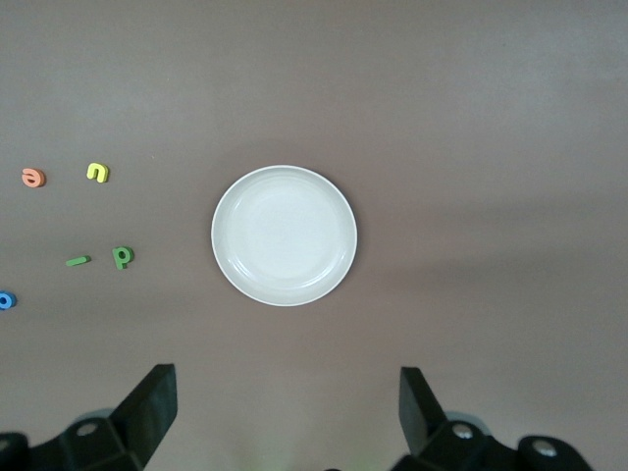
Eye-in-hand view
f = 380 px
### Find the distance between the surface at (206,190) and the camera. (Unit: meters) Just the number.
0.525

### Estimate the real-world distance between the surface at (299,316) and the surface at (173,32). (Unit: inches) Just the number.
16.5

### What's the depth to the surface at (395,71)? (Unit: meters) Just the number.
0.482

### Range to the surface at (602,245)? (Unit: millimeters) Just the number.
534

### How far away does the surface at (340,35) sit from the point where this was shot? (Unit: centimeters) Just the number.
47.3

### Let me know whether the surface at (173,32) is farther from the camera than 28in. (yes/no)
no

